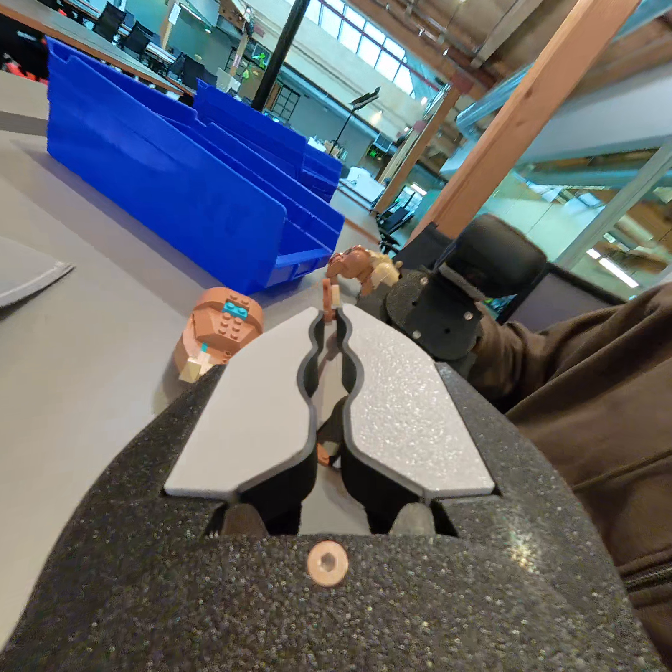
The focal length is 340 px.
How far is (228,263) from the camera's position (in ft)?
1.083

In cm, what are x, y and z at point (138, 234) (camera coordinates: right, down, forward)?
(-19.4, -9.9, 32.6)

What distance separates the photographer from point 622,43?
3177mm

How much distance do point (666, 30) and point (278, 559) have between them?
15.049 feet

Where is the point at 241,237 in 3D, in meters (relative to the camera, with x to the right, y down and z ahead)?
(-0.089, -0.092, 0.313)

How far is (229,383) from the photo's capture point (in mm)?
88

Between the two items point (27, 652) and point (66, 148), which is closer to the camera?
point (27, 652)

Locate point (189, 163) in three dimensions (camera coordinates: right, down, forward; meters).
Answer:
(-0.133, -0.157, 0.303)

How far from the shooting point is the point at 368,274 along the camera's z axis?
53.9 centimetres

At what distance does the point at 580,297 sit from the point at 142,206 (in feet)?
3.123

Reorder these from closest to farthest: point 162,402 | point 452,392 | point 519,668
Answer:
1. point 519,668
2. point 452,392
3. point 162,402

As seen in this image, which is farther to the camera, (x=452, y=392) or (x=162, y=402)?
(x=162, y=402)

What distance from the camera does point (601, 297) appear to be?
2.667 feet

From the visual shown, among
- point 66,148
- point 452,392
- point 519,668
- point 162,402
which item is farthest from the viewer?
point 66,148

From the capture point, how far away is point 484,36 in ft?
15.362

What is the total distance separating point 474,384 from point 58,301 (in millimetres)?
382

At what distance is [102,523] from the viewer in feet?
0.191

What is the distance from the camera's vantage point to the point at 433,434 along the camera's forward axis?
7.5 centimetres

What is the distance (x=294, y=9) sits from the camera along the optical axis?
4.111 ft

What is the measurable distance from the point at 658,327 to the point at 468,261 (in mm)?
224

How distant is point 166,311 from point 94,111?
0.741 ft

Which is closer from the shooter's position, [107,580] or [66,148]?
[107,580]

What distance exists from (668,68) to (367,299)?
171.24 inches
